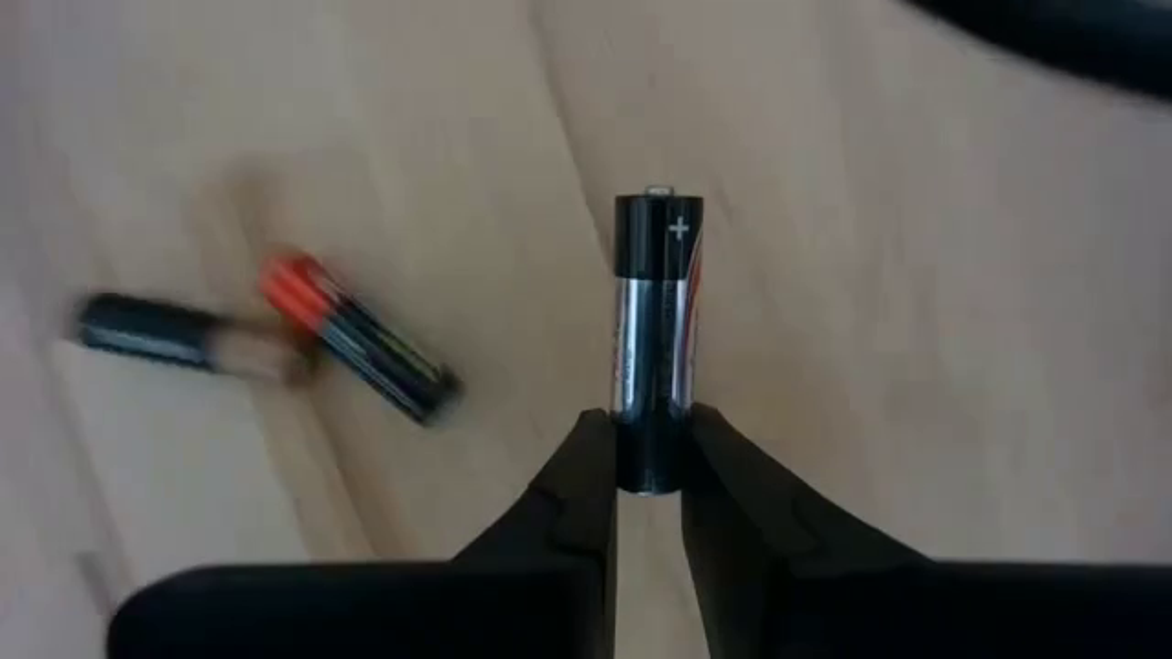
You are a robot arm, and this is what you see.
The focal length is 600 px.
Prompt: The red-tipped battery at pixel (303, 291) would vanish from the frame earliest under a pan in which direction, left or right?
Response: Right.

Prompt: If paper is unrolled rightward across the image from beyond both, which of the small black-and-copper cylindrical battery at pixel (656, 216) or the red-tipped battery at pixel (303, 291) vanishes under it second?
Response: The small black-and-copper cylindrical battery.

